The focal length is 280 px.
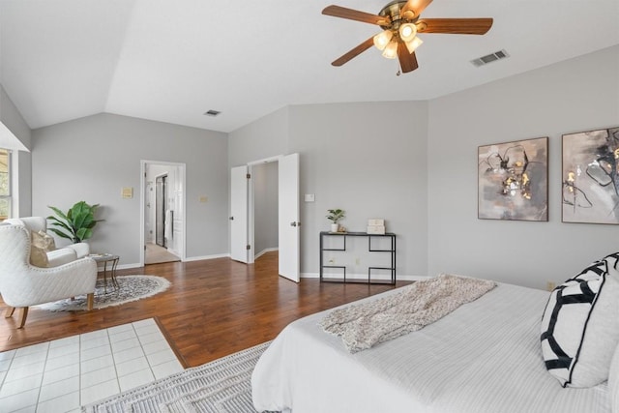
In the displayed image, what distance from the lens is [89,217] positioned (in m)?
4.56

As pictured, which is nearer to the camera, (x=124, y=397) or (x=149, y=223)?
(x=124, y=397)

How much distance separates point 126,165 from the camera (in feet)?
16.9

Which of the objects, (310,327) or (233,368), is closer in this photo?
(310,327)

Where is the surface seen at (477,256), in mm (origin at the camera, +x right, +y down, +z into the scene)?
(2293, 687, 3783)

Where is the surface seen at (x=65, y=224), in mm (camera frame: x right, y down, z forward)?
(-3938, 296, 4465)

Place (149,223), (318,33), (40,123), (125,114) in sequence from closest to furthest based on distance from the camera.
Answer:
(318,33), (40,123), (125,114), (149,223)

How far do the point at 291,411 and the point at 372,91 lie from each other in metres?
3.85

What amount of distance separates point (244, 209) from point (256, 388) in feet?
14.5

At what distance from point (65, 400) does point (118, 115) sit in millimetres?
4812

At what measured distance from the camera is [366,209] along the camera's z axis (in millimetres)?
4426

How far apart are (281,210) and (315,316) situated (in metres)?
3.22

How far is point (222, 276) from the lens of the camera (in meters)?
4.62

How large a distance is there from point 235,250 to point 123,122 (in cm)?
319

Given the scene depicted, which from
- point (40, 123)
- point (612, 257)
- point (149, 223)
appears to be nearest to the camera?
point (612, 257)

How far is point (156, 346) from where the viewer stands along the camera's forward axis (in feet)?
7.67

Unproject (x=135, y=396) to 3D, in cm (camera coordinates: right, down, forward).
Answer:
(-109, 119, 174)

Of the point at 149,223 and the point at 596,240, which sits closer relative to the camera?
the point at 596,240

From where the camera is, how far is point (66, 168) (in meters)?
4.66

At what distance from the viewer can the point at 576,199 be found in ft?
9.60

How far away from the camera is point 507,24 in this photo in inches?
96.0

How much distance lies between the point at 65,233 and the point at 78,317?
8.01ft

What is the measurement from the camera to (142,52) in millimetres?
2904
